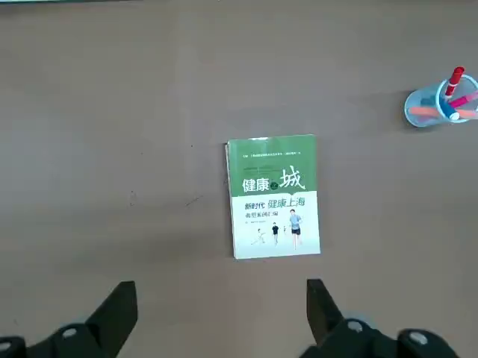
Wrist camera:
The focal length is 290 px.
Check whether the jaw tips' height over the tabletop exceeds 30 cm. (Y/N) Y
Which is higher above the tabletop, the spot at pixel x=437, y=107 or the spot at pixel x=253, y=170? spot at pixel x=437, y=107
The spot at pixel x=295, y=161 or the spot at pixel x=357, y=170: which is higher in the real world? spot at pixel x=295, y=161
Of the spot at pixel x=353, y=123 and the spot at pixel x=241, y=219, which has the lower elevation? spot at pixel x=353, y=123
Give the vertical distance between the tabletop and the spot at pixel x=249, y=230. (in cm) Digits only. 4.4
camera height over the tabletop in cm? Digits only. 61.2
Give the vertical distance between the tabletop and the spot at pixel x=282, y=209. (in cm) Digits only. 4.5
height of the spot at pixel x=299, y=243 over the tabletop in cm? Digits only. 4.8
